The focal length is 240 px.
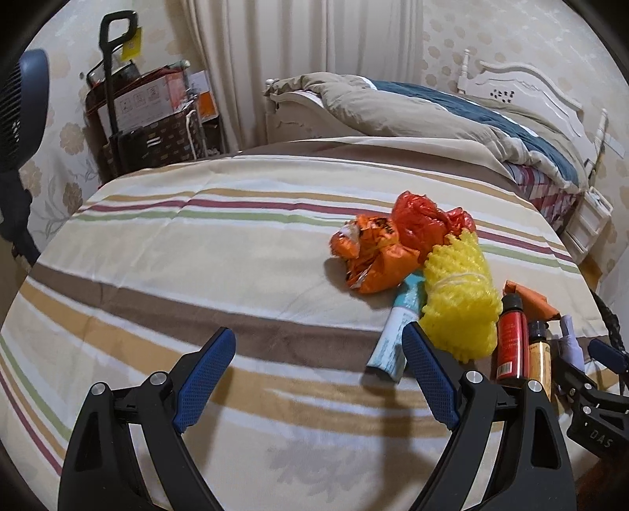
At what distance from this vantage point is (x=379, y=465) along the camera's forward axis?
3.39 inches

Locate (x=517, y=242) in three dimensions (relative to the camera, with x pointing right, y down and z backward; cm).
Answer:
(22.4, -2.4, -19.7)

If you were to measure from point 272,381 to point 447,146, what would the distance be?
363 mm

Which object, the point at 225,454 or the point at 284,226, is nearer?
the point at 225,454

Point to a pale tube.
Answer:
(397, 334)

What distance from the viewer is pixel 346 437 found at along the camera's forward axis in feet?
0.322

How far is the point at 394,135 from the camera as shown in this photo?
0.419m

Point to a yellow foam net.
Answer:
[460, 299]

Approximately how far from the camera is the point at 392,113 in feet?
1.426

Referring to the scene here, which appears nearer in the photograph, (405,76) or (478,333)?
(478,333)

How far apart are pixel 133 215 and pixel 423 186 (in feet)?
1.176

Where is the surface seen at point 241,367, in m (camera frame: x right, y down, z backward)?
(-0.042, 0.059, -0.124)

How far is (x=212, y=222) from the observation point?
0.699 feet

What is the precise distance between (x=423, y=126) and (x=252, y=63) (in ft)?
5.245

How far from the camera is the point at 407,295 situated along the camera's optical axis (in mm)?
144

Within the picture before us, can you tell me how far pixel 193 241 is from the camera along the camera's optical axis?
195 millimetres

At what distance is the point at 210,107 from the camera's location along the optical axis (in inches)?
48.29

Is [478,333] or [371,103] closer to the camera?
[478,333]

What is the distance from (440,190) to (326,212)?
0.152 metres
